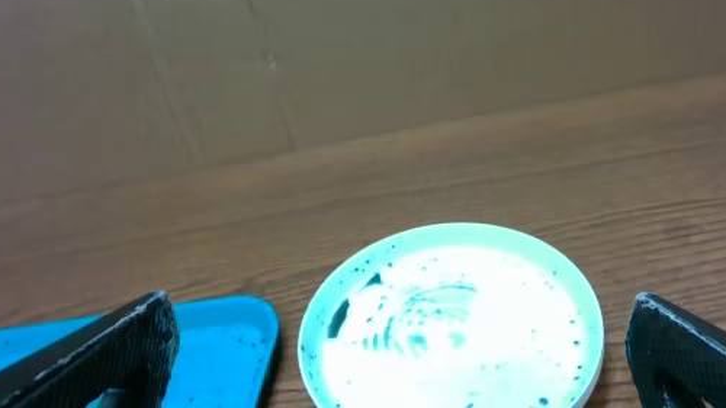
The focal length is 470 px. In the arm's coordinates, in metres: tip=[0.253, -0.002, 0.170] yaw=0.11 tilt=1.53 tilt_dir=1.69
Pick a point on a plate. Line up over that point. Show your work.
Plate: pixel (446, 312)
Going straight down, the gripper lands: below the picture
Error right in the picture ≈ -0.005 m
Error up in the picture ≈ 0.166 m
Picture right, in the arm's axes = (cos(yaw), sin(yaw)) = (cos(0.11), sin(0.11)) = (0.994, 0.110)
Picture up, in the arm's axes = (-sin(yaw), cos(yaw)) = (-0.110, 0.994)
Move = error right × picture right + error up × picture up = -0.005 × (0.994, 0.110) + 0.166 × (-0.110, 0.994) = (-0.023, 0.164) m
New position = tip + move = (0.253, -0.002) + (-0.023, 0.164) = (0.230, 0.162) m
Length of the move = √((-0.023)² + 0.164²) = 0.166 m
Lined up to begin with (within 0.02 m)? 0.166 ≥ 0.02, so no
